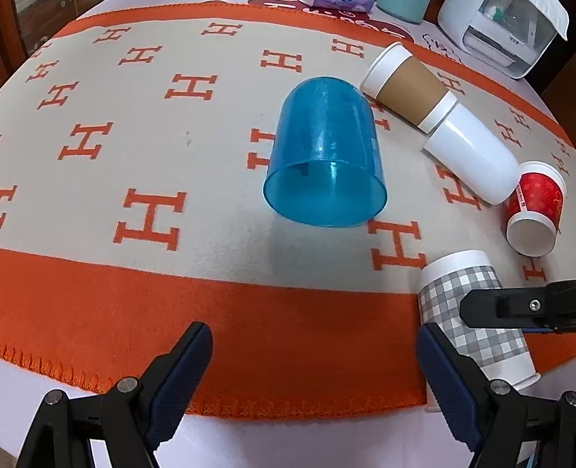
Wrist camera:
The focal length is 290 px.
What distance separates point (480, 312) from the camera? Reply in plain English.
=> Looks like 110 millimeters.
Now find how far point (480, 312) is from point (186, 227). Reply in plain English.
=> ~173 millimeters
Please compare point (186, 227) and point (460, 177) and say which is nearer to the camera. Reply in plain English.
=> Should be point (186, 227).
